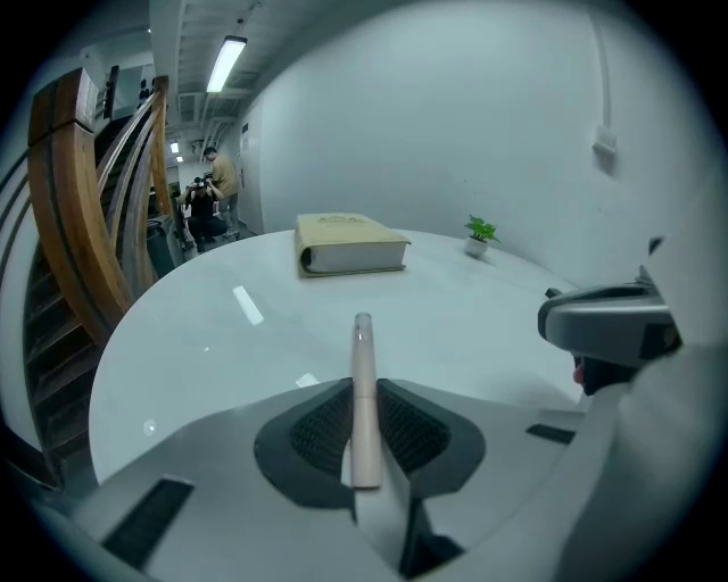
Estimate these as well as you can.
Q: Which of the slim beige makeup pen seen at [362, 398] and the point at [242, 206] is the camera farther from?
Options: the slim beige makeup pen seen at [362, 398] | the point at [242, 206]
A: the point at [242, 206]
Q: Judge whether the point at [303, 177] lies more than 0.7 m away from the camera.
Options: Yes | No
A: Yes
